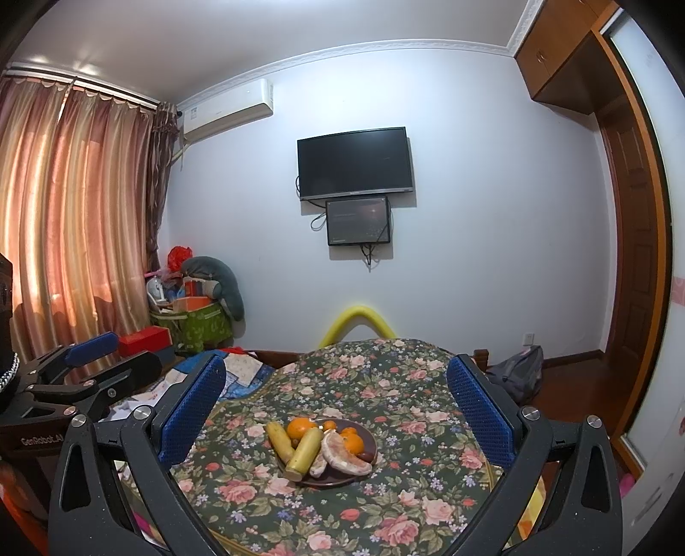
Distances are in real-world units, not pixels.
The direct distance between the spot at (457, 226) and the spot at (397, 151) works out to 2.0 feet.
From the viewpoint of this photo, the spot at (291, 391) is 2.5 feet away.
From where the picture was taken, the spot at (257, 291) is about 6.2 feet away.
Measured from the camera, the spot at (343, 288) is 5.8 feet away.
The spot at (485, 300) is more remote from the camera than the spot at (406, 506) by 4.1 feet.
